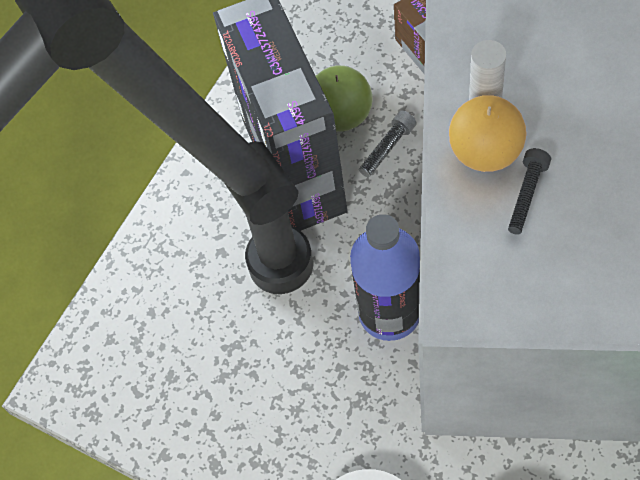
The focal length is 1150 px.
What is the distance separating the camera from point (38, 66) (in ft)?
2.481

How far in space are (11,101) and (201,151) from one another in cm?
21.4

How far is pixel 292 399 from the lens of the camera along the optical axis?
116.5 cm

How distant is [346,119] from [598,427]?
42.7cm

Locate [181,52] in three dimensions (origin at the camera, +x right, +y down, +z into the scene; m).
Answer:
(-0.306, -0.414, 2.526)

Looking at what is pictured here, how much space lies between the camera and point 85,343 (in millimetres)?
1214

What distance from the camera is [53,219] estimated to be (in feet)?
7.752

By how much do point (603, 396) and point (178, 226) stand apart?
50.7 cm

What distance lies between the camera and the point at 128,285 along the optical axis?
48.85 inches

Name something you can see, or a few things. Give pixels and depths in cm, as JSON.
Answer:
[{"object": "box", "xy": [284, 105], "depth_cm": 108.8}, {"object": "bolt", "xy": [534, 168], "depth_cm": 97.1}]

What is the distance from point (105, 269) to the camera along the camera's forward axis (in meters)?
1.252

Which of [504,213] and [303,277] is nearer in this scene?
[504,213]

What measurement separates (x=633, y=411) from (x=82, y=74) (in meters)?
1.771

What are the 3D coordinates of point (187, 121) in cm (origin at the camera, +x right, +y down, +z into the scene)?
(-10.4, -9.3, 90.1)

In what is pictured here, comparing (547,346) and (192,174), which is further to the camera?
(192,174)

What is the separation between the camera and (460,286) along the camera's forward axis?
0.945 meters

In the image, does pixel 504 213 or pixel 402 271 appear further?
pixel 402 271

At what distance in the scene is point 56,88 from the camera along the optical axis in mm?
2513
